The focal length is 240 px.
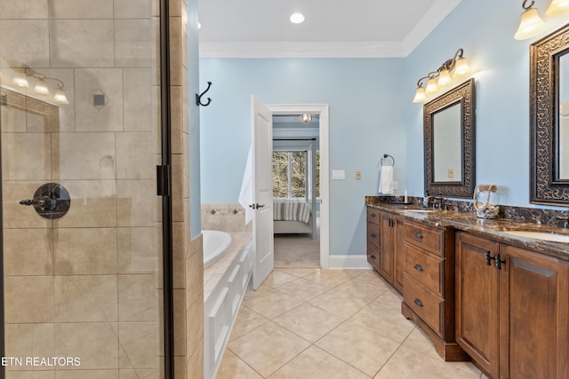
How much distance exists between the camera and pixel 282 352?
1.58 metres

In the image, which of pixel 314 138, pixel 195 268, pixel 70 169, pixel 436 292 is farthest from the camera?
pixel 314 138

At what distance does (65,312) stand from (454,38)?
329 cm

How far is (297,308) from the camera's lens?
2.14 meters

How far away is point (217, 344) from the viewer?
4.79 feet

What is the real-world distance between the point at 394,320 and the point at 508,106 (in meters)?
1.79

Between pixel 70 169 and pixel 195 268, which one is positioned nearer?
pixel 70 169

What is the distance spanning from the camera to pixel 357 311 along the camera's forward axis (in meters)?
2.09

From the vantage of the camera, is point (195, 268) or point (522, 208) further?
point (522, 208)

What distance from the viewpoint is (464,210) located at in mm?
2084

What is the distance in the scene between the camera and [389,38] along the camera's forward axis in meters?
3.00

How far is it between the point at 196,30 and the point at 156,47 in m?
0.37

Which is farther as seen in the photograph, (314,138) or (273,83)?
(314,138)

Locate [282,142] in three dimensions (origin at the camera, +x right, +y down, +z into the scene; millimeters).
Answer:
(-55, -1170, 6016)

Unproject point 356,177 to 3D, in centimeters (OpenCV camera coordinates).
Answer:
(93, -15, 315)

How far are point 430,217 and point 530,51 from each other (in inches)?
46.8

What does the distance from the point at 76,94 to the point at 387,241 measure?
8.51 ft

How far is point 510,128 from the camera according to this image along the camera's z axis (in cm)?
168

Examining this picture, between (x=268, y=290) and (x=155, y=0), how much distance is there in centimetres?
239

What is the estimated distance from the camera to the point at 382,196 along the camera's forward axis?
3.14 meters

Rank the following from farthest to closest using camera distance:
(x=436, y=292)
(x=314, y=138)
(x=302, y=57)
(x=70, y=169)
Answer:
(x=314, y=138), (x=302, y=57), (x=436, y=292), (x=70, y=169)

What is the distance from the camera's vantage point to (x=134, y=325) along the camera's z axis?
917 mm

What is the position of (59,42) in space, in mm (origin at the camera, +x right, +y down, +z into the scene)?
(-715, -468, 769)
